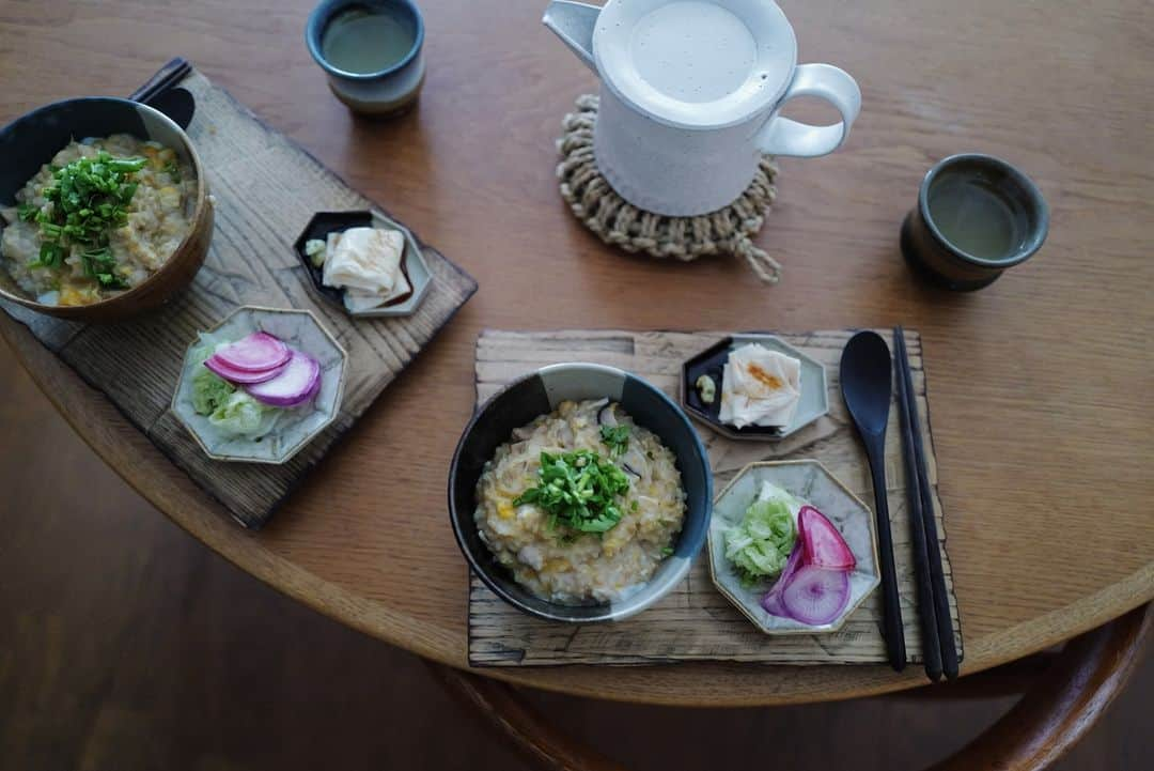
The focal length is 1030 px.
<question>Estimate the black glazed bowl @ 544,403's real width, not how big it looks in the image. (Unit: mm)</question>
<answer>My estimate is 155 mm.</answer>
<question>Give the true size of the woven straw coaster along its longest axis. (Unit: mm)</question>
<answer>Somewhere around 173 mm.</answer>
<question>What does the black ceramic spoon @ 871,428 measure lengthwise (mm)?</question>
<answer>Maybe 225 mm.</answer>
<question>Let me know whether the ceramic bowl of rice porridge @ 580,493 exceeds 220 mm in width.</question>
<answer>no</answer>
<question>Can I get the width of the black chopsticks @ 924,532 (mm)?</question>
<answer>About 16 mm.</answer>
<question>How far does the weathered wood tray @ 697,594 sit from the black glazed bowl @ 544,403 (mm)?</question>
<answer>Best guess: 153 mm.</answer>
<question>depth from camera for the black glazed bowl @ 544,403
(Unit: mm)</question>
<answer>Approximately 637 mm.</answer>
